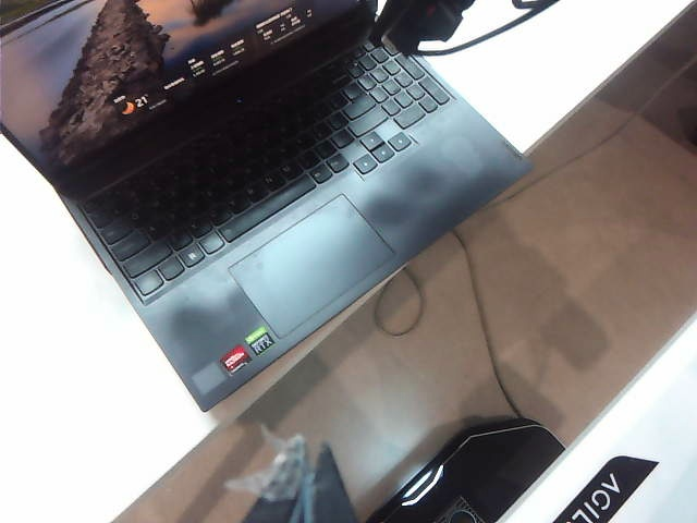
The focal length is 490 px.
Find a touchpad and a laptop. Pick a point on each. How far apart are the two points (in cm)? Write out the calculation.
Touchpad: at (310, 264), depth ≈ 41.7 cm
Laptop: at (253, 162), depth ≈ 45.3 cm
Gap in the image plane ≈ 10.8 cm
Depth gap = 45.3 - 41.7 = 3.6 cm
Straight-line distance = sqrt(gap in the image plane^2 + depth gap^2) = sqrt(10.8^2 + 3.6^2) = 11.4 cm
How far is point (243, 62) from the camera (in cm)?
46.1
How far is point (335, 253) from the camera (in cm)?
42.2
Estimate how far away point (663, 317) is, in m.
1.25
